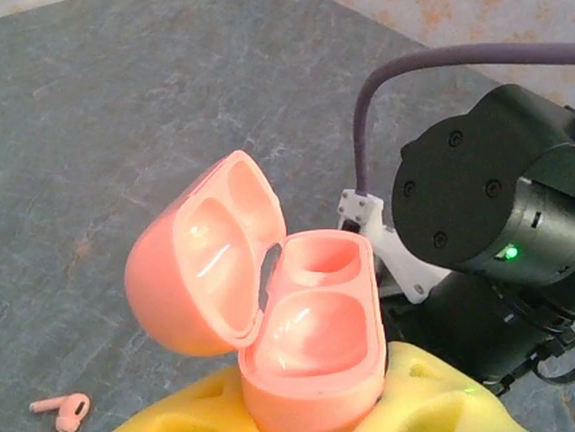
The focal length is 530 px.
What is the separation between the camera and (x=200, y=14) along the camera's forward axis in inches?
27.15

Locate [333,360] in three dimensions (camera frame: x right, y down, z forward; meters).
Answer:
(0.007, 0.022, 0.080)

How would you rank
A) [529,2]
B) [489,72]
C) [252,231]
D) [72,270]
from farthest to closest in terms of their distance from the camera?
[489,72], [529,2], [72,270], [252,231]

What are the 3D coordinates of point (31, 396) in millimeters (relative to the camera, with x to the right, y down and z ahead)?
(-153, 108, 320)

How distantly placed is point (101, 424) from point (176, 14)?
0.532 metres

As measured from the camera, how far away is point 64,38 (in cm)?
59.6

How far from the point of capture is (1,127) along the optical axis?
0.476m

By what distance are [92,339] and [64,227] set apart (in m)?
0.104

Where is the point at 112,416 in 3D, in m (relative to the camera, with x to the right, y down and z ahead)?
(-0.104, 0.119, 0.320)

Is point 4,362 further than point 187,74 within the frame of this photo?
No

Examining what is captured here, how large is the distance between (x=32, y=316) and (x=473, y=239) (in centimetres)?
29.9

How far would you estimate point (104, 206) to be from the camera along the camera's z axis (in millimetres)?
431

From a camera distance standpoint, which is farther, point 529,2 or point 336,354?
point 529,2

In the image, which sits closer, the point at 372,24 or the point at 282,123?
the point at 282,123

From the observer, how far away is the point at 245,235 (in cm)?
9.4

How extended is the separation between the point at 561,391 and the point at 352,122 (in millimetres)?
327

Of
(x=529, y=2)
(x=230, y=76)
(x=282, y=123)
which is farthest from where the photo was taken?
(x=529, y=2)

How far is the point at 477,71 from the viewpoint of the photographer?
2.457ft

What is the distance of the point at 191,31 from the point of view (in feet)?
2.145

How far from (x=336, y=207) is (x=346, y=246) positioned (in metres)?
0.365

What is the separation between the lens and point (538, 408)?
0.368m

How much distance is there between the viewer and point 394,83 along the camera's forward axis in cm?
64.7

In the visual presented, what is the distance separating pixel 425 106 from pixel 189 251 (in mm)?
592
